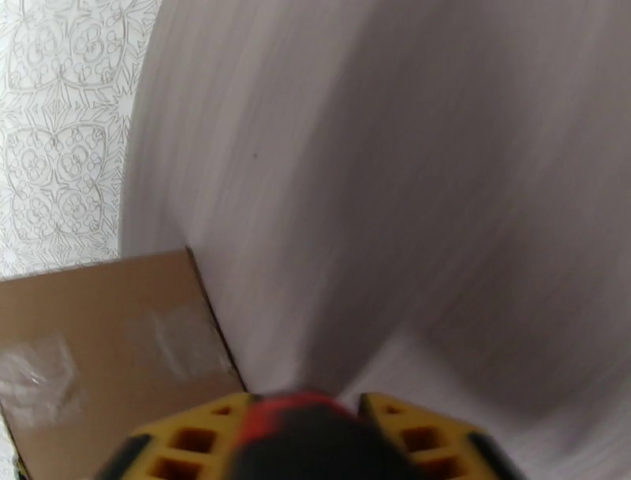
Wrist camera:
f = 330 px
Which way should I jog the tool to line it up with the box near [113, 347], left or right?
left
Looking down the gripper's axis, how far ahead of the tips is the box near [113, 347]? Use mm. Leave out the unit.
58
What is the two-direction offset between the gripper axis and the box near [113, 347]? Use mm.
120 to the left and 46 down
